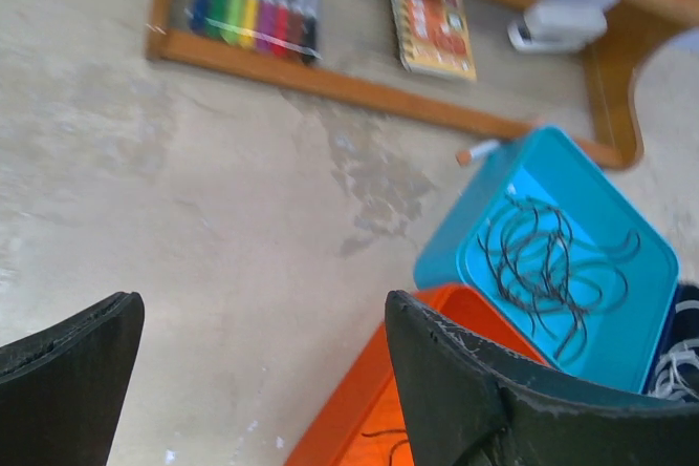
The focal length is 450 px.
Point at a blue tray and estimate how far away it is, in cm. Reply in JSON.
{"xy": [539, 168], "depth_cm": 43.2}
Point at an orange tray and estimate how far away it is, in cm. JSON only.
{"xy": [345, 444], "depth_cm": 25.9}
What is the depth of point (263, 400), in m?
0.30
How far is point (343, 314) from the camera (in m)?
0.34
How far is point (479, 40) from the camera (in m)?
0.46
